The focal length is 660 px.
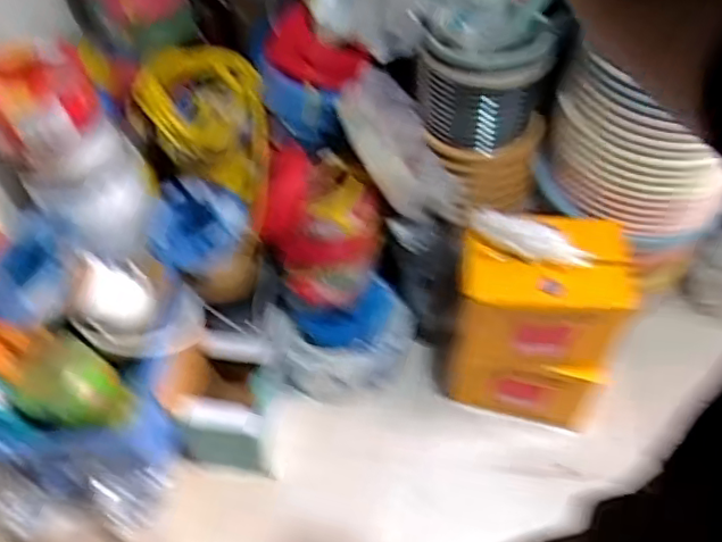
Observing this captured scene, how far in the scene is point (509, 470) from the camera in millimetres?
1505

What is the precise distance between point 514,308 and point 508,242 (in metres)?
0.137

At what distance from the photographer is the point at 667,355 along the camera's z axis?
53.01 inches

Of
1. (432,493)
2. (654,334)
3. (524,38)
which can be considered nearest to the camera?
(524,38)

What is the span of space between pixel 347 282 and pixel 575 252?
0.514 metres

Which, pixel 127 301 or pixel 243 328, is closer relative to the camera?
pixel 127 301

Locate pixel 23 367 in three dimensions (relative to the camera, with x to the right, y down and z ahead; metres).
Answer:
(-0.584, 0.167, 1.181)

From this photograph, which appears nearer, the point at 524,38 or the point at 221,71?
the point at 524,38

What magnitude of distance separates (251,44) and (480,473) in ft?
3.815

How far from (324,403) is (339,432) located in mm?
75

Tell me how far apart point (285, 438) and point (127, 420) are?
46.4cm

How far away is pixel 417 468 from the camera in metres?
1.534

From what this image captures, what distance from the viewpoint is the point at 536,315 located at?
3.937ft

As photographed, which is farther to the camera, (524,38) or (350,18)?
(350,18)

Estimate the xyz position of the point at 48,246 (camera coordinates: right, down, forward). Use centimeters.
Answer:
(-51.0, -4.2, 110.6)

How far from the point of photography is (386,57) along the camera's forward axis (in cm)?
133.4

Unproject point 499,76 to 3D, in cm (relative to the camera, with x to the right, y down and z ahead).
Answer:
(24.8, -34.7, 116.0)

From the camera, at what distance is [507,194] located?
1.382m

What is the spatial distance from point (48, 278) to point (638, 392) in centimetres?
116.5

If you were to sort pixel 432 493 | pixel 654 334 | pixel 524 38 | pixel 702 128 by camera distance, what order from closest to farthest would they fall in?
pixel 702 128, pixel 524 38, pixel 654 334, pixel 432 493

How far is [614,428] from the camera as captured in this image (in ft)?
4.785

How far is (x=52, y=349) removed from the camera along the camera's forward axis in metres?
1.209

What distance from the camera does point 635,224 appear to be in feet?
4.328
